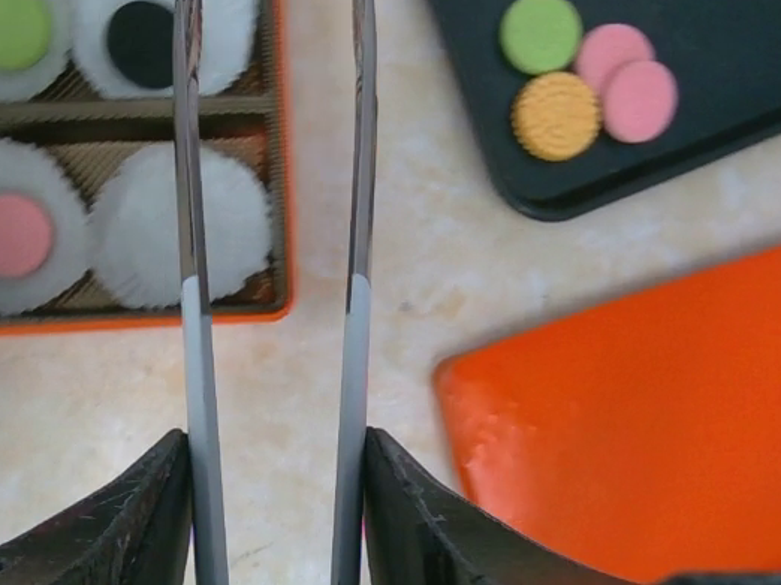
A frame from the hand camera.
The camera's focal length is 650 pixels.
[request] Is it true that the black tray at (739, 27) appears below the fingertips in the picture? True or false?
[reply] False
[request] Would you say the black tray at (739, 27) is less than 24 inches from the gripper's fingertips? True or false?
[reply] True
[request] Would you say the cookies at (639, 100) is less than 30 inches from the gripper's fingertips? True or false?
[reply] True
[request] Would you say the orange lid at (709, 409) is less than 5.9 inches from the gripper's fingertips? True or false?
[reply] False
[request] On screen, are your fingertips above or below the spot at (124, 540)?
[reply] Above
